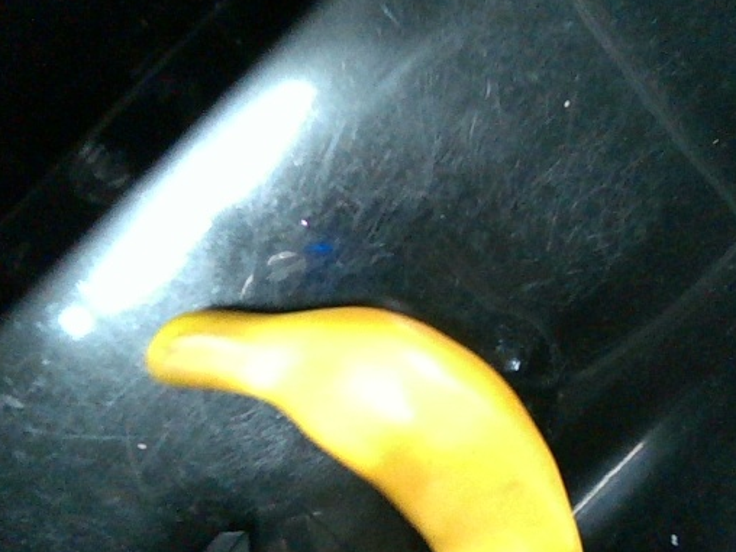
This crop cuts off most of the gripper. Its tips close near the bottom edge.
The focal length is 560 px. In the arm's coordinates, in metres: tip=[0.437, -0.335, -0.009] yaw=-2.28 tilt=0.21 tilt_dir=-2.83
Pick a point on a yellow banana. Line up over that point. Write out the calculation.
Yellow banana: at (422, 441)
Where the gripper would land: (418, 543)
Offset right in the picture ≈ -0.002 m
Offset up in the picture ≈ 0.045 m
Picture right, in the arm's axes = (cos(yaw), sin(yaw)) = (cos(-2.28), sin(-2.28)) = (-0.651, -0.759)
Picture up, in the arm's axes = (-sin(yaw), cos(yaw)) = (0.759, -0.651)
Move = offset right × picture right + offset up × picture up = -0.002 × (-0.651, -0.759) + 0.045 × (0.759, -0.651) = (0.035, -0.028) m
Goal = tip + move = (0.437, -0.335) + (0.035, -0.028) = (0.472, -0.363) m
Length of the move = √(0.035² + (-0.028)²) = 0.045 m
Already lined up (within 0.02 m)? 0.045 ≥ 0.02, so no
